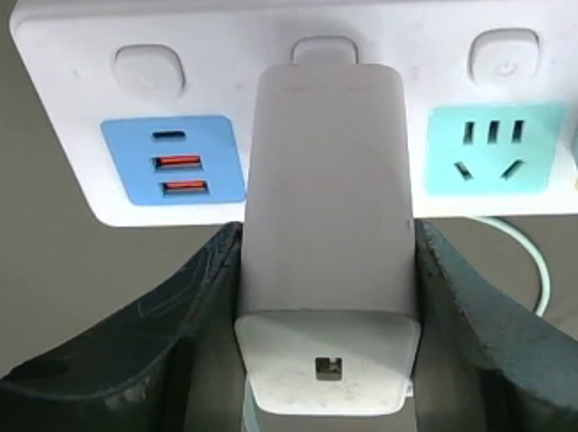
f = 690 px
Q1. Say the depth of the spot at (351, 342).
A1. 12.1cm

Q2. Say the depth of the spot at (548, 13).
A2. 14.6cm

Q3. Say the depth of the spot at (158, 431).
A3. 7.3cm

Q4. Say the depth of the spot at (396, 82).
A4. 14.4cm

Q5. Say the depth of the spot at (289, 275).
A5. 11.8cm

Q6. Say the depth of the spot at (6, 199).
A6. 25.2cm

